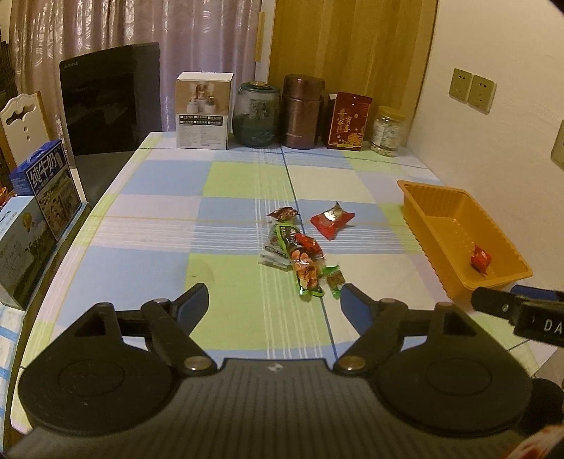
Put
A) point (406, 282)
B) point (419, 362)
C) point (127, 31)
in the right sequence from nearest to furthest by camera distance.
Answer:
point (419, 362)
point (406, 282)
point (127, 31)

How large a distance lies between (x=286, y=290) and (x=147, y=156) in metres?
0.489

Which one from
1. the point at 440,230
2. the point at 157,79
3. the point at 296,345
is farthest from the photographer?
the point at 157,79

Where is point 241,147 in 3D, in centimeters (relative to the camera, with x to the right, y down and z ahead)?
(-8.5, -20.2, 67.2)

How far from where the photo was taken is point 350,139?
70.6 cm

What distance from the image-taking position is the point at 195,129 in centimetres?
60.5

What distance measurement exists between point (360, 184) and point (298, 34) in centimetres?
44.6

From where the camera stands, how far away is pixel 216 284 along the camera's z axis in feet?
1.092

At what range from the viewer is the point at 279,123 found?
68.9 cm

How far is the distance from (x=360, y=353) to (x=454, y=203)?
58.2cm

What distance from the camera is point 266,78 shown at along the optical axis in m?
0.667

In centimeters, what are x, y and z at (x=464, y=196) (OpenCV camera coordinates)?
(43.2, -6.2, 48.3)

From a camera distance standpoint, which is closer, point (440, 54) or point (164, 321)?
point (164, 321)

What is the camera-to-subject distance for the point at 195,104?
1.856 ft

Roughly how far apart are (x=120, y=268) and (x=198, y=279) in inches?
4.68

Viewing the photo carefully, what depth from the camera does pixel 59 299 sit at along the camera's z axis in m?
0.262

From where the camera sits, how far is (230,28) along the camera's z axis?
1155 mm

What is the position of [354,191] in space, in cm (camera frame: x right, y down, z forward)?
(17.6, -7.1, 55.6)

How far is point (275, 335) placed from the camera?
284 millimetres

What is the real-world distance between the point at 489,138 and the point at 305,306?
0.596m

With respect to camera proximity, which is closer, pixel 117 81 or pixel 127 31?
pixel 117 81

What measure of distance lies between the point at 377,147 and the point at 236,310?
2.144ft

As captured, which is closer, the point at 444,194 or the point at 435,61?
the point at 444,194
